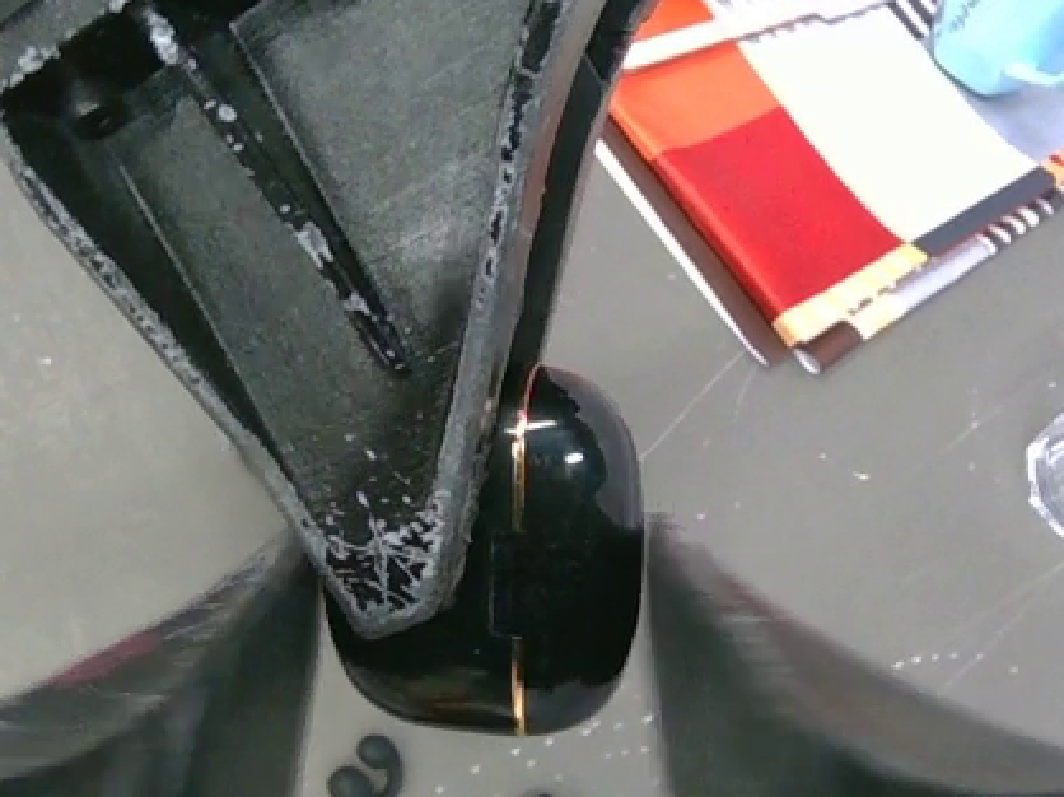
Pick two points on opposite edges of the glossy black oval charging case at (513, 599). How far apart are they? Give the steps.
Physical size ≈ 4.9 cm
Endpoints: (408, 719), (637, 460)
Size in the image = √((637 - 408)² + (719 - 460)²) = 346 px
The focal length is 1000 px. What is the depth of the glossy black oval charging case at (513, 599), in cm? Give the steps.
Depth = focal length · physical size / size in the image = 1000 · 4.9 / 346 = 14.2 cm
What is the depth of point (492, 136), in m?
0.108
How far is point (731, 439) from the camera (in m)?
0.417
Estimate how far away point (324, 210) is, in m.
0.112
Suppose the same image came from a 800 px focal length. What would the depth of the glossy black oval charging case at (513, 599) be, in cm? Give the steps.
Depth = focal length · physical size / size in the image = 800 · 4.9 / 346 = 11.3 cm
